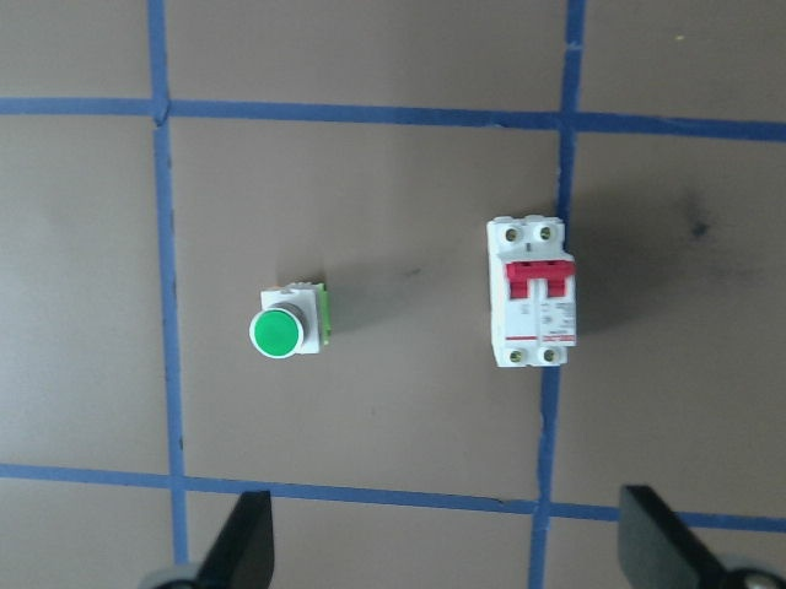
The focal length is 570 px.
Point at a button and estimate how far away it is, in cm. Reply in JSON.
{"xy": [289, 327], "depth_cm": 28.9}
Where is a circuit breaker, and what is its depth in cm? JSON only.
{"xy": [533, 292], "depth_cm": 29.4}
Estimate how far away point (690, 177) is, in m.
0.322
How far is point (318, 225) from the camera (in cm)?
34.2
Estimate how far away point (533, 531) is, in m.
0.367
